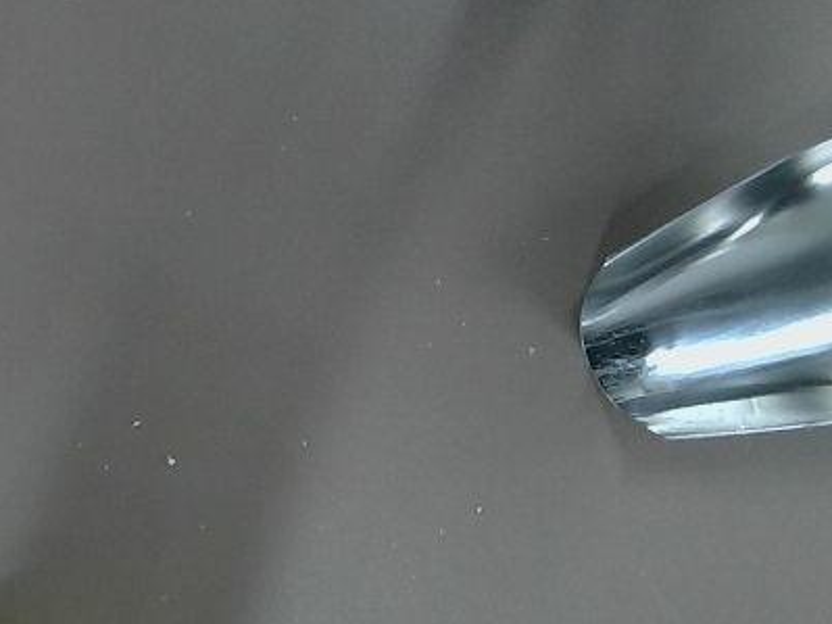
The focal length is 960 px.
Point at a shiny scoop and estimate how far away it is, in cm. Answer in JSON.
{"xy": [799, 295], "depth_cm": 34.2}
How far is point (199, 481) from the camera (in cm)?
36.6
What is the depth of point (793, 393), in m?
0.34
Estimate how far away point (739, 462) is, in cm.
35.9
